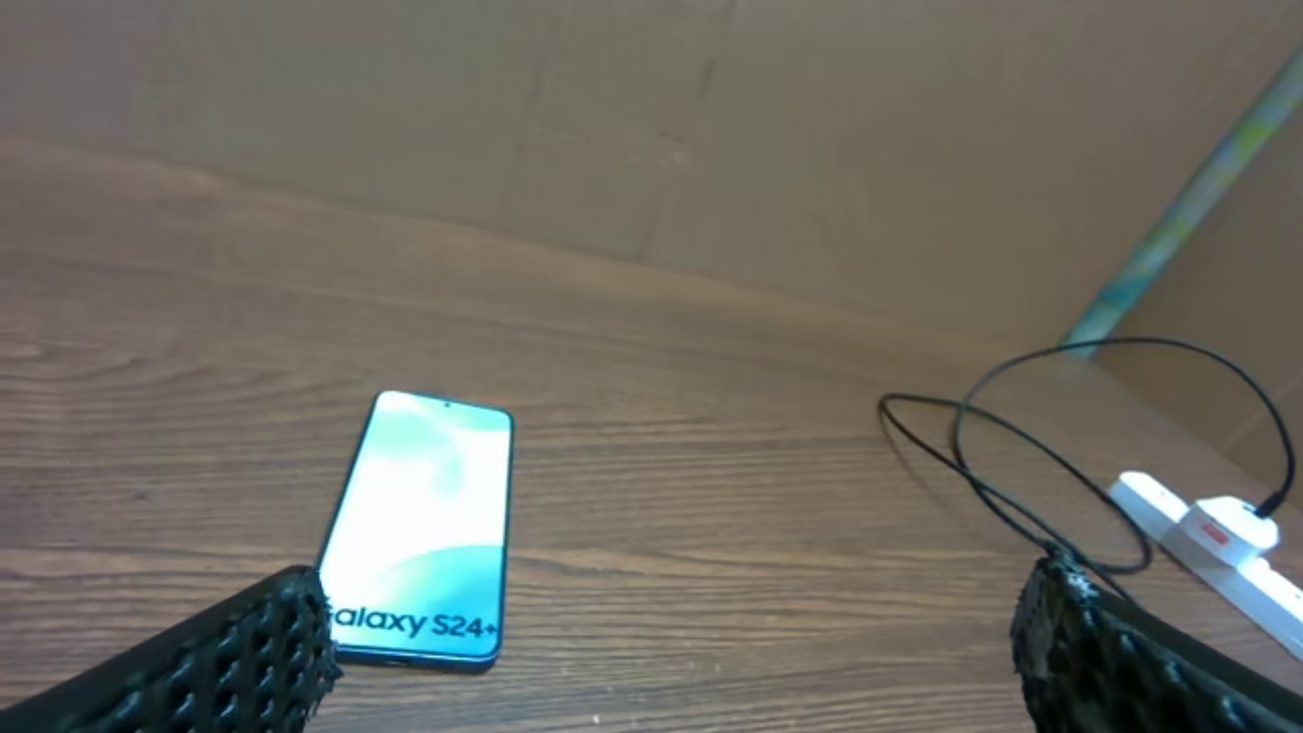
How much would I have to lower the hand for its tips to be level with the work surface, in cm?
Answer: Roughly 16.7 centimetres.
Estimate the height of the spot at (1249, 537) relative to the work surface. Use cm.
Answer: Roughly 5.1 centimetres.
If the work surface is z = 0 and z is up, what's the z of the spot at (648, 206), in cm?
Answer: Roughly 5.4 centimetres.
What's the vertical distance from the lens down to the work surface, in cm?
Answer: Roughly 24.1 centimetres.
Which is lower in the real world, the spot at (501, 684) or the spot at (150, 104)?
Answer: The spot at (501, 684).
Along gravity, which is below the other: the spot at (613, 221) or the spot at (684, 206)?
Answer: The spot at (613, 221).
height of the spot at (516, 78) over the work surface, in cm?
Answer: Roughly 13.0 centimetres.
